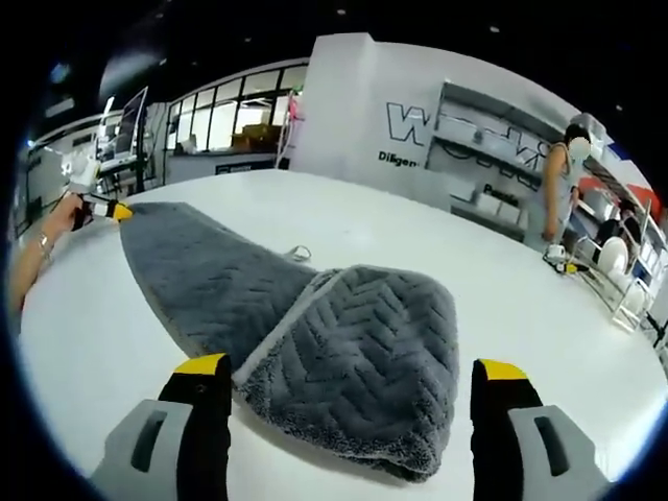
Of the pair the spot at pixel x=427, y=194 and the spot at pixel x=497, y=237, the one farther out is the spot at pixel x=427, y=194.
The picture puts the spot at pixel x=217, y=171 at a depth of 6.1ft.
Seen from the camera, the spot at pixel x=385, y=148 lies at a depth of 7.7ft.
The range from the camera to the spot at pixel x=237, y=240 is 1.0ft.
